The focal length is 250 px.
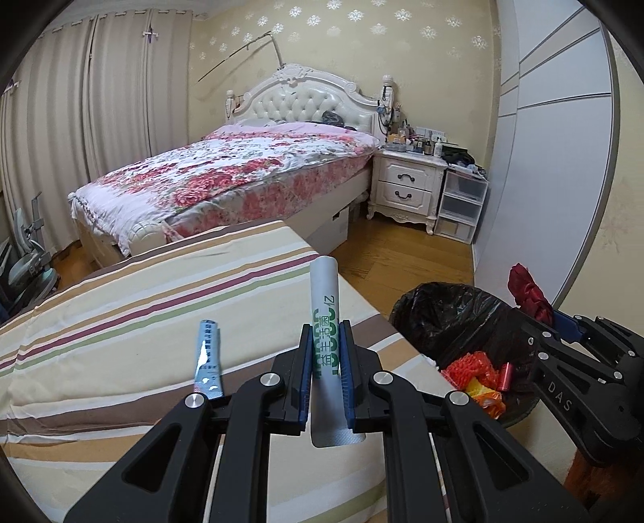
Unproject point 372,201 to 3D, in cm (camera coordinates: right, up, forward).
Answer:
(36.0, 52.7, 182.4)

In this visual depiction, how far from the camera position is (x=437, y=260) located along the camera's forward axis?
4.901 feet

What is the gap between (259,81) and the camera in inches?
79.88

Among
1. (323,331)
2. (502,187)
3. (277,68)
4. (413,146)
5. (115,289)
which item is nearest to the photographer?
(323,331)

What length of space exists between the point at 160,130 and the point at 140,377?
313.1 cm

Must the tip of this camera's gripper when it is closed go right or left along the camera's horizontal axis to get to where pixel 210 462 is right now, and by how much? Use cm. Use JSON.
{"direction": "left", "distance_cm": 3.5}

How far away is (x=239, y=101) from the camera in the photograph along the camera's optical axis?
2241 millimetres

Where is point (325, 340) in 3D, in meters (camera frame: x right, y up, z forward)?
(0.000, -0.031, 0.107)

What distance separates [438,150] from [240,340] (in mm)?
1923

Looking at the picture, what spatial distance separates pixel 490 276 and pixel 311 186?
0.956 meters

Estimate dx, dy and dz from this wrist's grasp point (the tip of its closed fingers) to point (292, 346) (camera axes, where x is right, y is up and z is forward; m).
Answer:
(-0.030, -0.035, 0.086)

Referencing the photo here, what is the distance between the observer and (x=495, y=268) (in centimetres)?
95.8

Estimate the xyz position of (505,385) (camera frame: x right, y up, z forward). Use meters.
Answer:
(0.295, -0.188, 0.291)

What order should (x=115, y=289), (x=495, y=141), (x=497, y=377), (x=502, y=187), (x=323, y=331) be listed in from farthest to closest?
(x=495, y=141) > (x=502, y=187) > (x=497, y=377) > (x=115, y=289) > (x=323, y=331)

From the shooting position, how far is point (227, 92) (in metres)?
2.184

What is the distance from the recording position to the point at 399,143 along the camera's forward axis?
1715mm

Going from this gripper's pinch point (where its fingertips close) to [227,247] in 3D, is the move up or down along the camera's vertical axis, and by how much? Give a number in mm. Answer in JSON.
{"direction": "up", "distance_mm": 69}

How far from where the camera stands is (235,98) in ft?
7.354

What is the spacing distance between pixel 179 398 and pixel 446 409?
0.202m

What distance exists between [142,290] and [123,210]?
0.409 meters

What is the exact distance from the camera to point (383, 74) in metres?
1.576

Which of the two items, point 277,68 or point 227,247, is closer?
point 227,247

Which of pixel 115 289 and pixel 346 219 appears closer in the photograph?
pixel 115 289

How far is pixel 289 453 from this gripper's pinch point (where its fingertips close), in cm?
9.9

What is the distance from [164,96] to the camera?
1881 mm

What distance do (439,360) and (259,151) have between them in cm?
112.0
